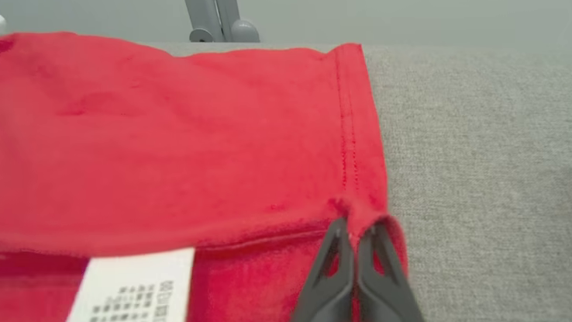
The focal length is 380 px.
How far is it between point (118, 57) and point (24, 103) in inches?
2.12

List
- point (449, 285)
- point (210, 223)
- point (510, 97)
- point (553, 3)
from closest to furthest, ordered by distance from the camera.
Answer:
point (449, 285) < point (210, 223) < point (510, 97) < point (553, 3)

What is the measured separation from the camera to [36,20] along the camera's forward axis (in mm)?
632

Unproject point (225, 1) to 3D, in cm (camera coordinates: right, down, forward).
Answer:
(-8.3, -22.5, 58.0)

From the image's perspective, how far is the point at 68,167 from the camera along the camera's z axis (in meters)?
0.171

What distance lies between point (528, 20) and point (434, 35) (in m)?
0.134

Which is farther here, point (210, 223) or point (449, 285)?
point (210, 223)

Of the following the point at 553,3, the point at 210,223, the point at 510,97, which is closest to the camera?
the point at 210,223

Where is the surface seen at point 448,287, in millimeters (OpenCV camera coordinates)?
(54, 42, 117)

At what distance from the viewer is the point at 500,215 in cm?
13.8

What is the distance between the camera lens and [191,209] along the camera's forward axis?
0.148 meters

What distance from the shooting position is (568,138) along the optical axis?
17.1cm

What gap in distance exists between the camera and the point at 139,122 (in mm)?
193

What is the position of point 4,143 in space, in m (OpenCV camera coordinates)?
(-0.125, -0.007, 0.187)

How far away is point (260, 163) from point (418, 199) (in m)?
0.068

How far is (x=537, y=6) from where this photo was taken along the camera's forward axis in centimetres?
50.6

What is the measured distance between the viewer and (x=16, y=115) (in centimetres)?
20.3

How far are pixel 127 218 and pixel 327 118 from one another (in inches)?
3.82

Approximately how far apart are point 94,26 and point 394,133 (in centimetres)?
58.6

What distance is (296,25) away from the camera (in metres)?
0.589

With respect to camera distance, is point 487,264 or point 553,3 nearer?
point 487,264

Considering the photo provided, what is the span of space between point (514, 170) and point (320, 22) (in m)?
0.472

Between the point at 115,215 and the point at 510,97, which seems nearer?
the point at 115,215
